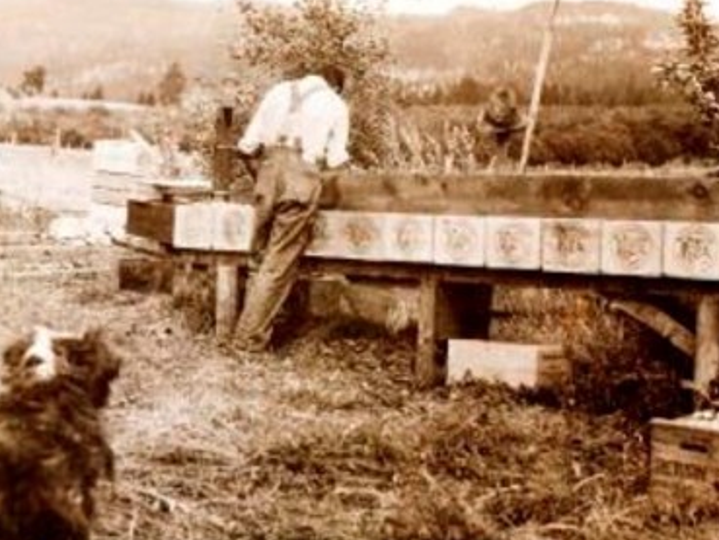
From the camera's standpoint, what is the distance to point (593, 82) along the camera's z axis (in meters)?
19.5

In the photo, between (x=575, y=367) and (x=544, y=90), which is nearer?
(x=575, y=367)

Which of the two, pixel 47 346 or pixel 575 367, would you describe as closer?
pixel 47 346

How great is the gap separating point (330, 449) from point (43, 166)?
708 inches

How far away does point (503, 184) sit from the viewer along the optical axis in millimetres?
7430

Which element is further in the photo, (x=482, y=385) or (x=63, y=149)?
(x=63, y=149)

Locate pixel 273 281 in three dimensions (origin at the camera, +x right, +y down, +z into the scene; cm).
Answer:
(-57, 8, 846)

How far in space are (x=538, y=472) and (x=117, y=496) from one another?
181 cm

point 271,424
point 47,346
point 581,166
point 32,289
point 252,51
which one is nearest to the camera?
point 47,346

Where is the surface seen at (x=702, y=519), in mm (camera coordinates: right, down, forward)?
(1304, 950, 4705)

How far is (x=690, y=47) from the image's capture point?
28.4 ft

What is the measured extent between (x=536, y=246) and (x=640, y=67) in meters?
12.6

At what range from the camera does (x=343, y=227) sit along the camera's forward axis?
26.8 ft

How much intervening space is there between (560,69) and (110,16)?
1225 centimetres

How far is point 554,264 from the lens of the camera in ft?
23.0

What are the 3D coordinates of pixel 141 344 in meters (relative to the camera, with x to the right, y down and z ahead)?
(-1.46, 0.49, 8.47)

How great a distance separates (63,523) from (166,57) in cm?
2474

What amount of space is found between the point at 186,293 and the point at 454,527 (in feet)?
21.1

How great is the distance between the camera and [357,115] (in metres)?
14.7

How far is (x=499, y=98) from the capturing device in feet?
52.5

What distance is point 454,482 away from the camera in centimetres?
516

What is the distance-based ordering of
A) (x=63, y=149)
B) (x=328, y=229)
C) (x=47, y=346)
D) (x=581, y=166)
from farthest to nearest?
(x=63, y=149) → (x=581, y=166) → (x=328, y=229) → (x=47, y=346)

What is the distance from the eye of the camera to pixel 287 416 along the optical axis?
6.55m
